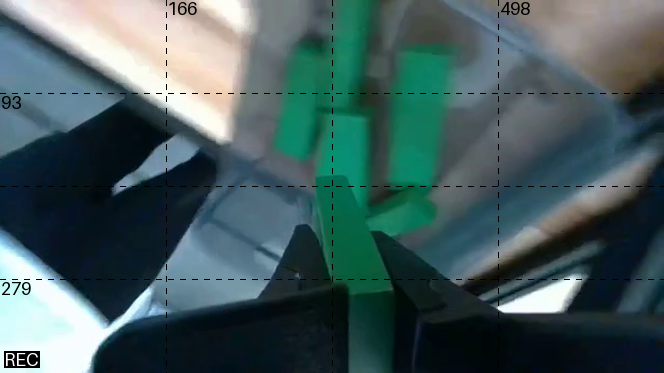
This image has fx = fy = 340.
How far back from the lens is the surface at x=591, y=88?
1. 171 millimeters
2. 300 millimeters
1
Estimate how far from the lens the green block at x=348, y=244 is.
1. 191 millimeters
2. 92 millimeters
2
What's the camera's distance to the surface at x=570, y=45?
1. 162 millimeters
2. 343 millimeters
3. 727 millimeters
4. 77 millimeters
1
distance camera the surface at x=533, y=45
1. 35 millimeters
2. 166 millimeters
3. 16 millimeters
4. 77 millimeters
2
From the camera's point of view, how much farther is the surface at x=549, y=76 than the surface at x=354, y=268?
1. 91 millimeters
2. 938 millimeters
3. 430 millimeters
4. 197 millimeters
1
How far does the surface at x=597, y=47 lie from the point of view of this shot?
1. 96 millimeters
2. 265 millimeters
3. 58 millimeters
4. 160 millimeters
4
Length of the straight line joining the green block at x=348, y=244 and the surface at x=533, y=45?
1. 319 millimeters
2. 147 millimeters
2
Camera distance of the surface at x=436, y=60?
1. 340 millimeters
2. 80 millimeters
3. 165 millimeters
3
